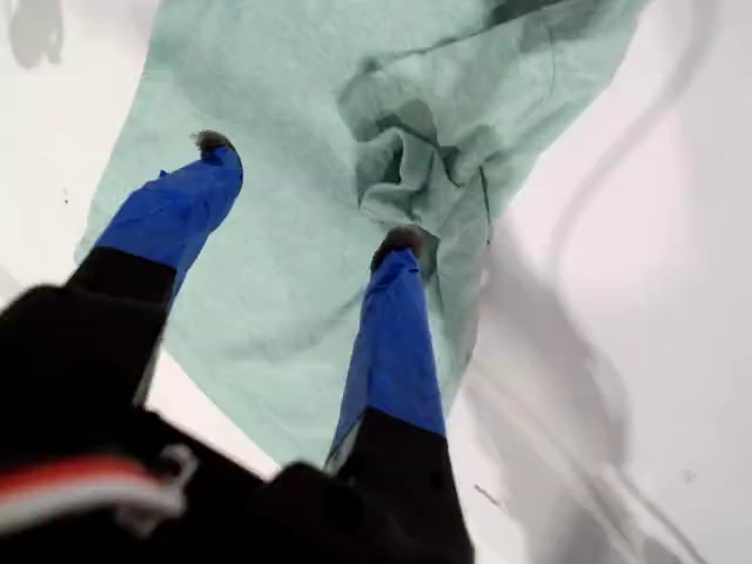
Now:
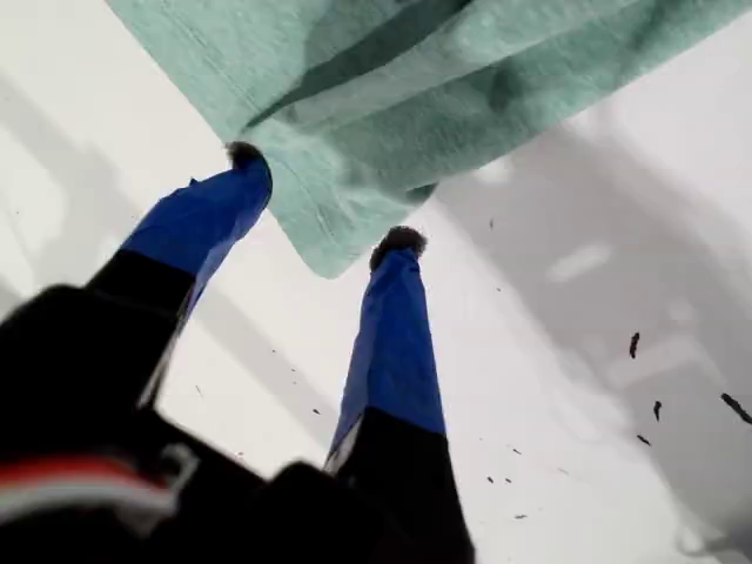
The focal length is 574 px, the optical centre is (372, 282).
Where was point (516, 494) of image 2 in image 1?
out of view
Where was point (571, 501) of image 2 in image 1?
out of view
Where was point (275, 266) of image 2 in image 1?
[222, 433]
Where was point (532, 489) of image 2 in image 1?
out of view
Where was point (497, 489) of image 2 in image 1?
out of view
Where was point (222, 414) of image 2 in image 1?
out of view
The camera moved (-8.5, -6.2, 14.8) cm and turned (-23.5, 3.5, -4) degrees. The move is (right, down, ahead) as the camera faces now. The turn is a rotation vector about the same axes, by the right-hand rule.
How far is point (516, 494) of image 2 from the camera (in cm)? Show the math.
In image 1: out of view, so can't triangulate
Depth ≈ 26.1 cm
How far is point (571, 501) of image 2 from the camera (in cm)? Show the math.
In image 1: out of view, so can't triangulate
Depth ≈ 24.8 cm
